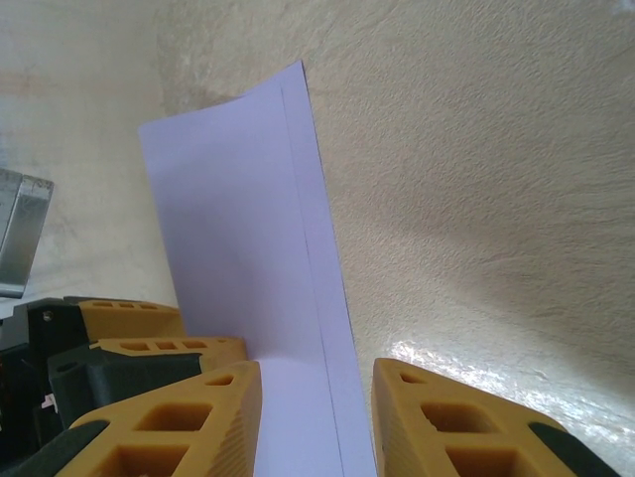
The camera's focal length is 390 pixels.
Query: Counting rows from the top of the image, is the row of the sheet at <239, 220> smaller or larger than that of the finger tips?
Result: Smaller
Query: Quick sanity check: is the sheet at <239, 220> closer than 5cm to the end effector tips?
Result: No
